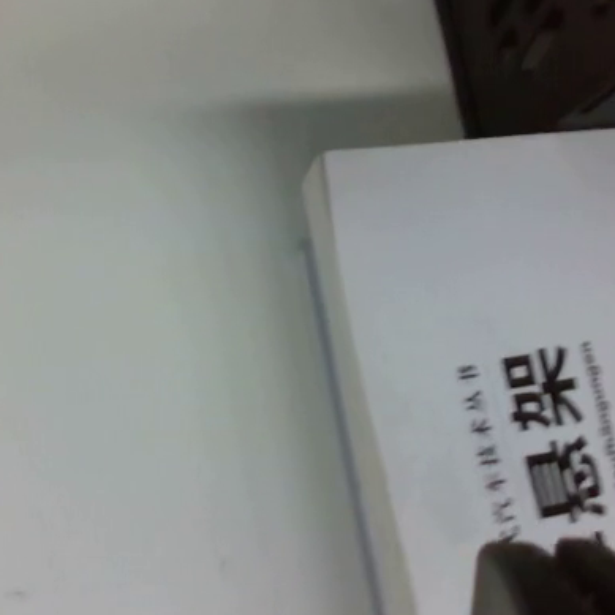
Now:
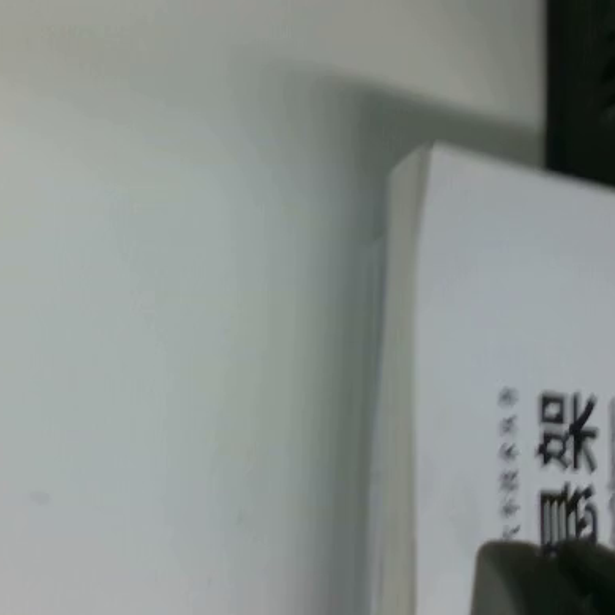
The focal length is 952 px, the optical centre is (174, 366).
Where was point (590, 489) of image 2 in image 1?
[581, 440]
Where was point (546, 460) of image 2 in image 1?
[524, 425]
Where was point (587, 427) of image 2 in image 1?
[562, 380]
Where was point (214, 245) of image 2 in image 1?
[139, 299]
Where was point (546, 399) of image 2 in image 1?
[509, 364]
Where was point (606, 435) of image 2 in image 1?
[586, 381]
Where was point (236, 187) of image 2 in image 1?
[148, 237]
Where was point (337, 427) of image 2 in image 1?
[309, 440]
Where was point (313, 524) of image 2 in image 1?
[307, 541]
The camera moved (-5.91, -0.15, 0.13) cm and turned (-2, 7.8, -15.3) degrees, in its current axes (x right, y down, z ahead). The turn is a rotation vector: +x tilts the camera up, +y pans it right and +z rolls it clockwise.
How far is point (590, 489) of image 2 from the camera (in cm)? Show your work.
Same point in image 1: (581, 440)
Lens distortion: small
Without the rotation = (581, 440) rotated by (2, -7.8, 15.3) degrees = (408, 487)
Disparity in x = 408 - 590 = -182 px
Pixels from centre = 408 - 174 = 234 px
Depth = (focal length × move right - pixels from centre × move ahead) / disparity = (952 × (-5.91) - 234 × 0.13) / (-182) = (-5626.32 - 30.42) / (-182) = -5656.74 / (-182) = 31.1 cm
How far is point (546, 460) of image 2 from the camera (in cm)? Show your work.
Same point in image 1: (524, 425)
Lens distortion: small
Without the rotation = (524, 425) rotated by (2, -7.8, 15.3) degrees = (362, 460)
Disparity in x = 362 - 546 = -184 px
Pixels from centre = 362 - 174 = 188 px
Depth = (focal length × move right - pixels from centre × move ahead) / disparity = (952 × (-5.91) - 188 × 0.13) / (-184) = (-5626.32 - 24.44) / (-184) = -5650.76 / (-184) = 30.7 cm
